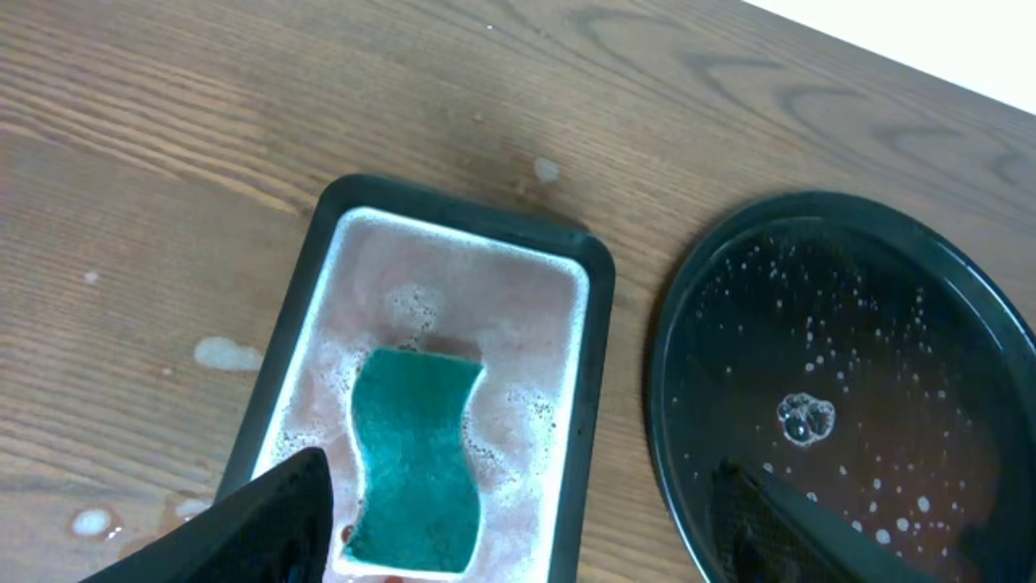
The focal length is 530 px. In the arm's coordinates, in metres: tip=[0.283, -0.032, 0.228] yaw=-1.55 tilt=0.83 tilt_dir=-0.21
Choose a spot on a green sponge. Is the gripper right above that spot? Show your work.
Green sponge: at (418, 462)
Spot straight below the gripper: (426, 479)
Gap right in the image ≈ -0.005 m
Gap up in the image ≈ 0.009 m
Image right, in the arm's axes = (cos(yaw), sin(yaw)) = (cos(-1.55), sin(-1.55)) = (0.021, -1.000)
Image up, in the arm's axes = (-sin(yaw), cos(yaw)) = (1.000, 0.021)
Move = gap right * image right + gap up * image up = -0.005 * (0.021, -1.000) + 0.009 * (1.000, 0.021) = (0.009, 0.005) m
New position = tip + move = (0.283, -0.032) + (0.009, 0.005) = (0.292, -0.027) m
Distance to move = sqrt(0.009^2 + 0.005^2) = 0.010 m
Lined up (within 0.02 m)? 0.010 < 0.02, so yes
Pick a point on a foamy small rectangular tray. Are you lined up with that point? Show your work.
Foamy small rectangular tray: at (471, 208)
Spot straight below the gripper: (426, 479)
Gap right in the image ≈ 0.017 m
Gap up in the image ≈ 0.167 m
Image right, in the arm's axes = (cos(yaw), sin(yaw)) = (cos(-1.55), sin(-1.55)) = (0.021, -1.000)
Image up, in the arm's axes = (-sin(yaw), cos(yaw)) = (1.000, 0.021)
Move = gap right * image right + gap up * image up = 0.017 * (0.021, -1.000) + 0.167 * (1.000, 0.021) = (0.167, -0.013) m
New position = tip + move = (0.283, -0.032) + (0.167, -0.013) = (0.450, -0.045) m
Distance to move = sqrt(0.167^2 + (-0.013)^2) = 0.168 m
Lined up (within 0.02 m)? 0.168 >= 0.02, so no
